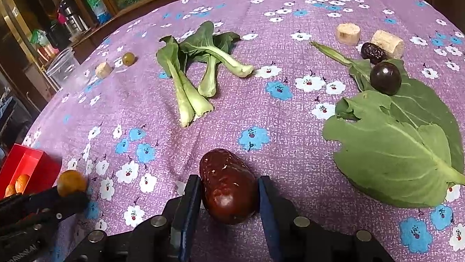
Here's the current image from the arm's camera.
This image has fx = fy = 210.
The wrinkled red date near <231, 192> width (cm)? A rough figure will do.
3 cm.
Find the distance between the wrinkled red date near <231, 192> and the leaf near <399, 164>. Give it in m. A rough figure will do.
0.11 m.
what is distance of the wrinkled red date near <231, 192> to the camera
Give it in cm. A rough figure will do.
10 cm.
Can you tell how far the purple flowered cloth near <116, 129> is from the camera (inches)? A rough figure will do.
9 in.
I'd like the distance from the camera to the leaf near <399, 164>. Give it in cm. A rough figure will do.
10 cm.
